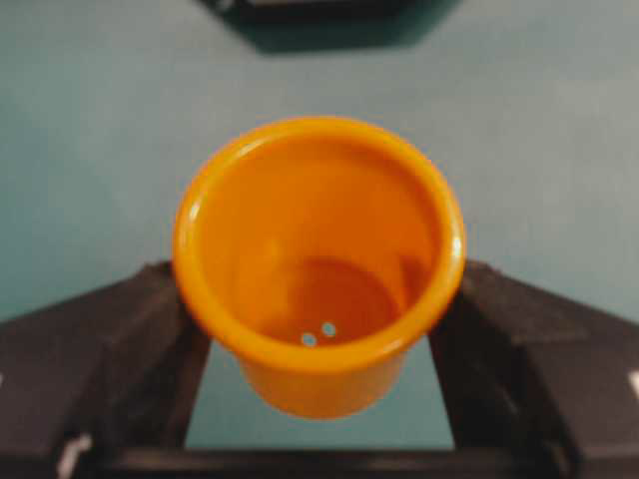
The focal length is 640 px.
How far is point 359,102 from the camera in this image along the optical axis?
0.999 ft

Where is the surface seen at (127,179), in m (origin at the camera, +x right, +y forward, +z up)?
(-0.083, 0.290, 0.026)

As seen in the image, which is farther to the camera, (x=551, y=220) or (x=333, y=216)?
(x=551, y=220)

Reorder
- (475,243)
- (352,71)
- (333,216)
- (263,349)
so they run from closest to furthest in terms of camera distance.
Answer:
(263,349) < (333,216) < (475,243) < (352,71)

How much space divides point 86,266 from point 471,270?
0.19 meters

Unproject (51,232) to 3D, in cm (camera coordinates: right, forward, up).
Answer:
(-11.2, 27.8, 0.1)

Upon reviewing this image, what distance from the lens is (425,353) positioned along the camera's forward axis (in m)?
0.24

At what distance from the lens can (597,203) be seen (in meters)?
0.27

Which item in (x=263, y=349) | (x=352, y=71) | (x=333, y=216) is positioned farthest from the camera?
(x=352, y=71)

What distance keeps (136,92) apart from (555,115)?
20.3cm

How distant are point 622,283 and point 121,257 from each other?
203 mm

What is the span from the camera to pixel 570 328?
3.51 inches

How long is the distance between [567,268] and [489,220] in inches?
1.43

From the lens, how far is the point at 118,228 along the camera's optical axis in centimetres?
27.6

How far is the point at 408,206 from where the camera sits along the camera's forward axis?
0.430 ft

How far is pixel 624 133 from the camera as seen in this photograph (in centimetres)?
28.5

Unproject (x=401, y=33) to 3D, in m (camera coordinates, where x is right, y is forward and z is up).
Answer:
(0.048, 0.327, 0.104)

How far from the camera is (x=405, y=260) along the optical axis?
14.0 centimetres

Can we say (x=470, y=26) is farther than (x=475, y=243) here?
Yes

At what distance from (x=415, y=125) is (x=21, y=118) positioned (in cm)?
19.3

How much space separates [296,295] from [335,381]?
5.1cm

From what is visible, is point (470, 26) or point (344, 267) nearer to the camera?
point (344, 267)

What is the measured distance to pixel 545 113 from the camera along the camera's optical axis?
0.964 ft
